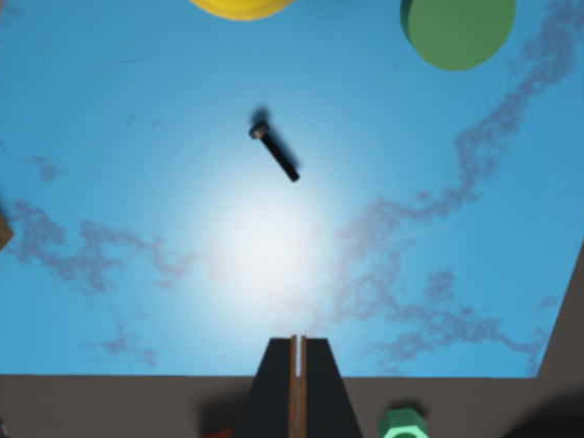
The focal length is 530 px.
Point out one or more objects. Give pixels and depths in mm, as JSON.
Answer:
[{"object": "cap", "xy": [457, 11], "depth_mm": 190}, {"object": "nut", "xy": [401, 424], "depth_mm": 318}, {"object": "bolt", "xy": [273, 149], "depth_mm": 233}]

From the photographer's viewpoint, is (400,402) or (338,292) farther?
(400,402)

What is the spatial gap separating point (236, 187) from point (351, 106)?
6.5cm

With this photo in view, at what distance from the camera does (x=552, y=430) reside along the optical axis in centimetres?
32.2

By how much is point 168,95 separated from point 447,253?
0.503ft

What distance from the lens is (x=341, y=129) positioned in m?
0.235

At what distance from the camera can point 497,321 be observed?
0.290 meters

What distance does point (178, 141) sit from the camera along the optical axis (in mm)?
239

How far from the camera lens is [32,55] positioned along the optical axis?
0.220 meters

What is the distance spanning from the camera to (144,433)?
13.39 inches

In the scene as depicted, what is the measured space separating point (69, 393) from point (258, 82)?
0.730 feet

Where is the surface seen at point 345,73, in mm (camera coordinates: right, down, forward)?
(23, -61, 222)

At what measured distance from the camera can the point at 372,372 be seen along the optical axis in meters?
0.311

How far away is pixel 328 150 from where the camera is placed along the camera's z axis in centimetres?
24.0

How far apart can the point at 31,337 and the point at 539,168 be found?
10.95 inches

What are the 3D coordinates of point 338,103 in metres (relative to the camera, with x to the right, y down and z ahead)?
(0.020, -0.050, 0.229)
